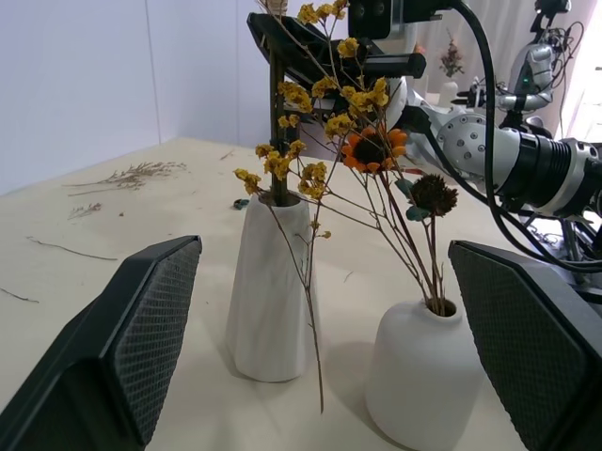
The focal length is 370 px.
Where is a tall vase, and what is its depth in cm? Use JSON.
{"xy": [425, 378], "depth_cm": 21.8}
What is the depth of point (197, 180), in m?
0.697
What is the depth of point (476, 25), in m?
0.228
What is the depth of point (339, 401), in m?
0.279
